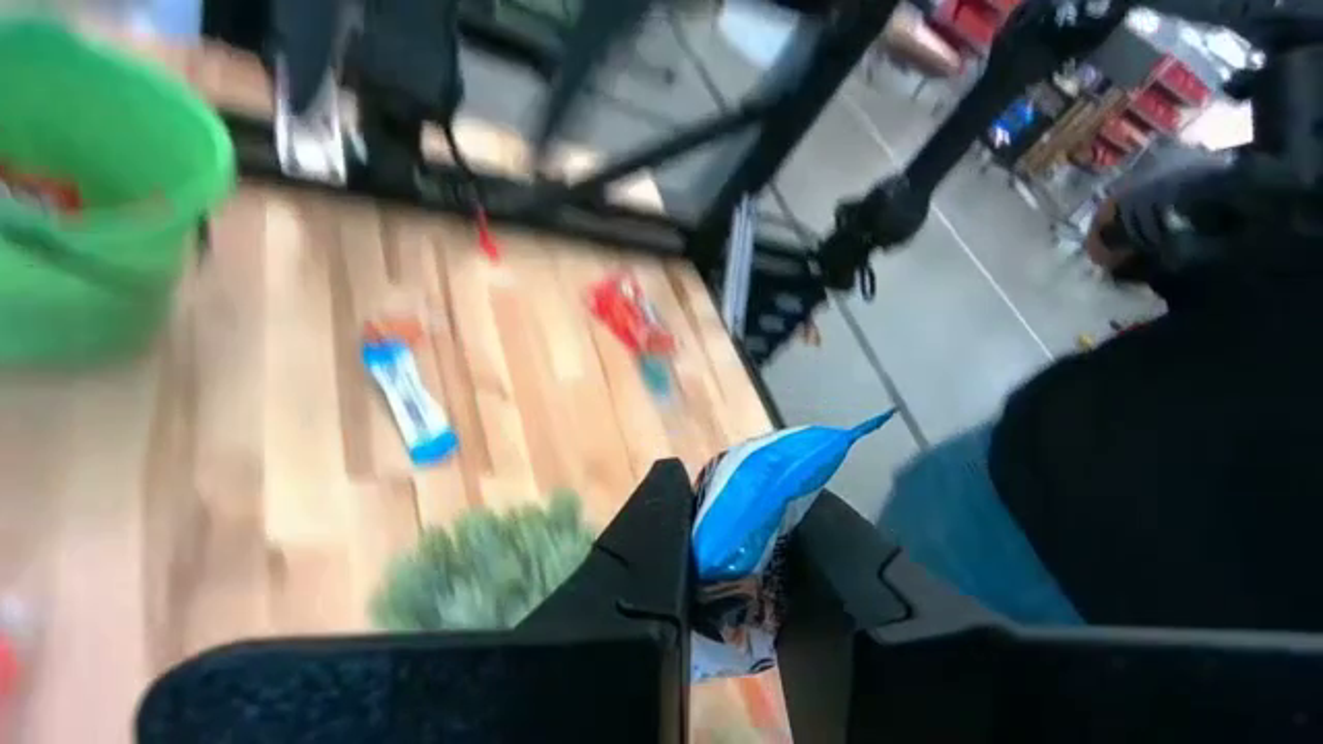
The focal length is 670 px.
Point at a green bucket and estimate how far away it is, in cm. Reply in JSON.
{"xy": [108, 127], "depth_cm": 38.5}
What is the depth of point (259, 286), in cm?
48.1
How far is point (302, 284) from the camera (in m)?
0.502
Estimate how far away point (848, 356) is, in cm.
272.1
